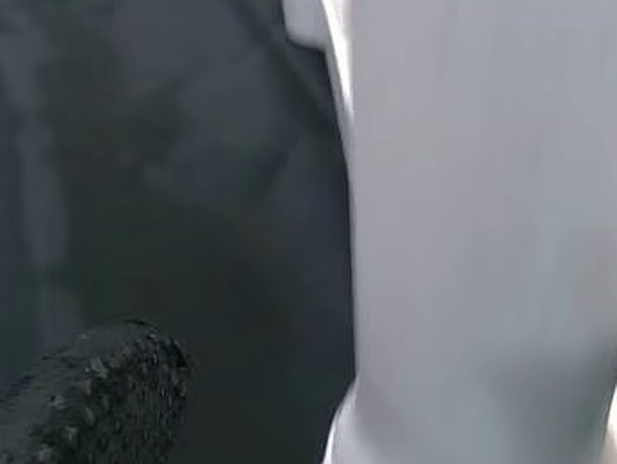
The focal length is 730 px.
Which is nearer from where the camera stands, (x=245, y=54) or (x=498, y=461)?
(x=498, y=461)

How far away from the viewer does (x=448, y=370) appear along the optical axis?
0.082m

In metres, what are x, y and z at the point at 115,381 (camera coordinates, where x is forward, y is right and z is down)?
(0.080, -0.021, 0.016)

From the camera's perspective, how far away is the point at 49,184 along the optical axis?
1.091 feet

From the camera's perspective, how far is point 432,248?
0.076 m

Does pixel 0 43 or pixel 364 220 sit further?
pixel 0 43

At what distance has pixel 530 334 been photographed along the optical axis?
0.249ft

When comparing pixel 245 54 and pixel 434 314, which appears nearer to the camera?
pixel 434 314

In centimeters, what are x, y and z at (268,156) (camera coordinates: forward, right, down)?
(33.5, -1.8, -3.4)

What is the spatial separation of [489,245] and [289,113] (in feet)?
0.989

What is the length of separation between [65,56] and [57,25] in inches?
2.17

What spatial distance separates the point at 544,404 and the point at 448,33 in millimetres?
43

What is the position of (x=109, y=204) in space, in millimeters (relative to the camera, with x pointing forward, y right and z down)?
(315, -84, -11)

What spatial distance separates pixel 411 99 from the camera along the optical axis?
71mm

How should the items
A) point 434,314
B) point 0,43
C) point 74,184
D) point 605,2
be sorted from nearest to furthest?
point 605,2, point 434,314, point 74,184, point 0,43

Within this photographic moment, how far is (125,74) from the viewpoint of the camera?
0.423 m

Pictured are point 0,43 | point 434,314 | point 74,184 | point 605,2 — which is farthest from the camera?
point 0,43

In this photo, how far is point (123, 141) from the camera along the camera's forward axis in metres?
0.358

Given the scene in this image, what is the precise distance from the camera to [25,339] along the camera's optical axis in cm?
25.2

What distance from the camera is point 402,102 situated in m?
0.072

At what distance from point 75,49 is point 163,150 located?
153 mm

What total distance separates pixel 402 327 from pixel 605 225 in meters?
0.027

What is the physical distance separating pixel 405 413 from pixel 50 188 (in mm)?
276
